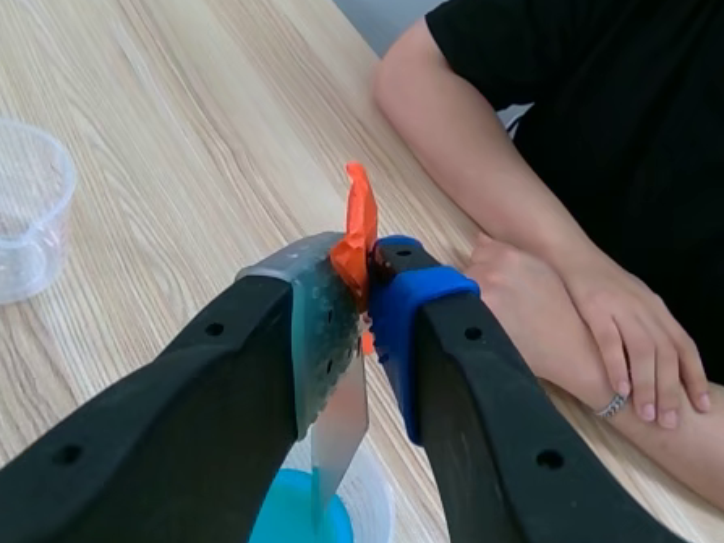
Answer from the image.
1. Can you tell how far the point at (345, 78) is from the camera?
0.658 m
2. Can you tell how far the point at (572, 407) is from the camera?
0.496 m
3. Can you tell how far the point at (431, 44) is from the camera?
0.579 m
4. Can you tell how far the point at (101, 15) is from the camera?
0.611 m
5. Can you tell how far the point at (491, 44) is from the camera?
0.555 m
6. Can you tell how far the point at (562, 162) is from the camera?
0.594 m
